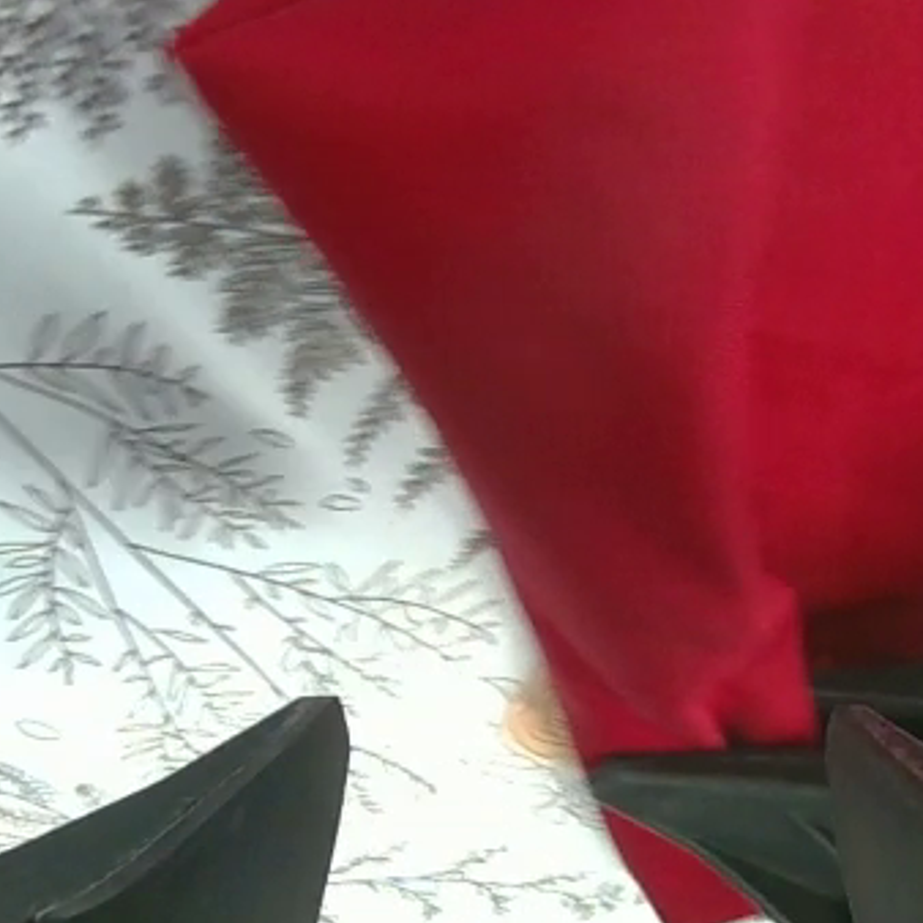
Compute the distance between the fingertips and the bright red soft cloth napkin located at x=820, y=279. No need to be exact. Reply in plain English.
Measured from the fingertips, the bright red soft cloth napkin is 8 cm away.
